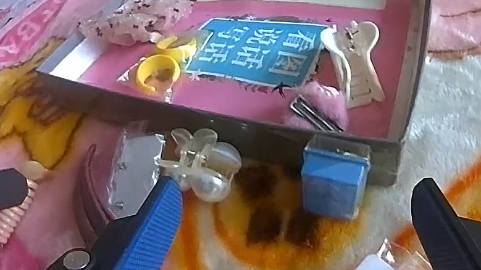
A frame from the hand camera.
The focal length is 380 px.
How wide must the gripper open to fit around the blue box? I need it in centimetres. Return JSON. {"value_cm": 3.2}
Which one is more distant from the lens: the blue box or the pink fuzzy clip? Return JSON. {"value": "pink fuzzy clip"}
